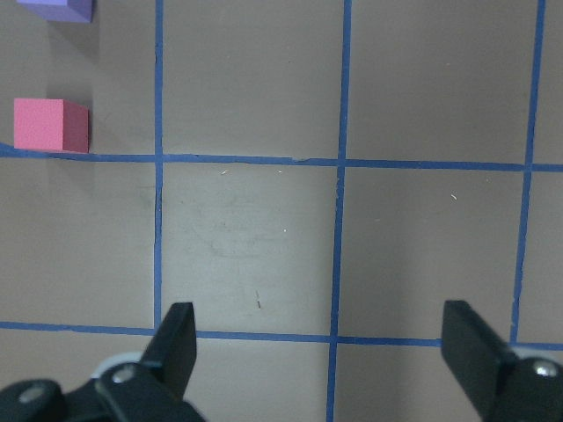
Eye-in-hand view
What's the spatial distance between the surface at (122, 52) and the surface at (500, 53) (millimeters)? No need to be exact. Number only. 481
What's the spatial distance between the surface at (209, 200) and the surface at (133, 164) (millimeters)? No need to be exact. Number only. 110
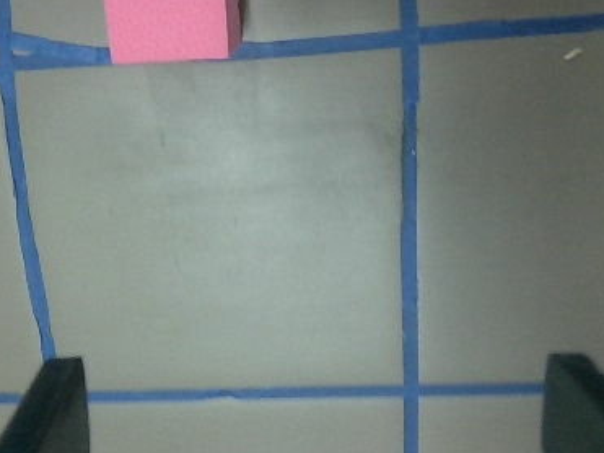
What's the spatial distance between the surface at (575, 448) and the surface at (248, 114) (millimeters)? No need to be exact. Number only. 331
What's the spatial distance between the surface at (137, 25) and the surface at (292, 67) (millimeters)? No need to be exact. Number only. 100
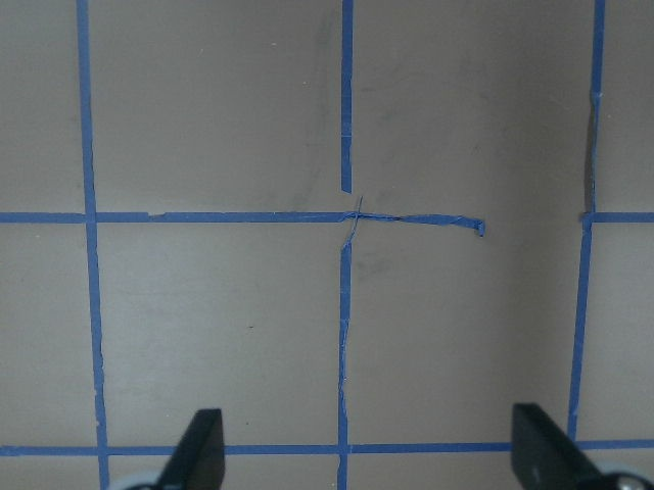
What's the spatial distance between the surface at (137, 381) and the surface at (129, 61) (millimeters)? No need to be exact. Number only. 307
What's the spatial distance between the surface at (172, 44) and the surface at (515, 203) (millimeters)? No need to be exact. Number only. 356
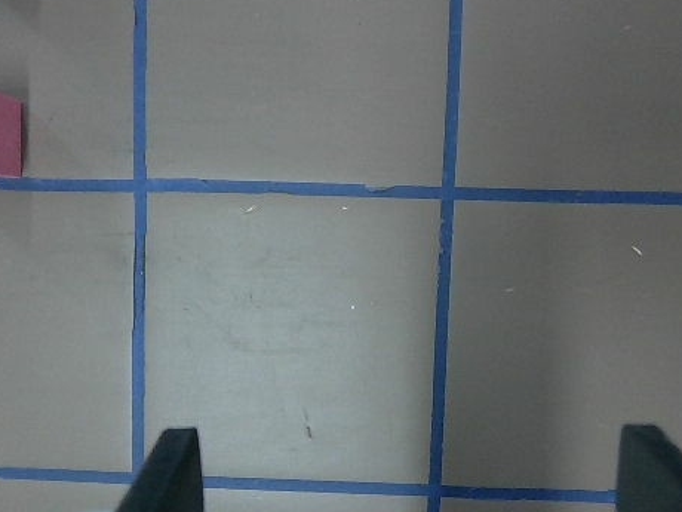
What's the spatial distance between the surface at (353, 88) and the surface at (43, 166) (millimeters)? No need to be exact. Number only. 249
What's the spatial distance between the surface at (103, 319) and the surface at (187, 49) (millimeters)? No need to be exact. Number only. 221
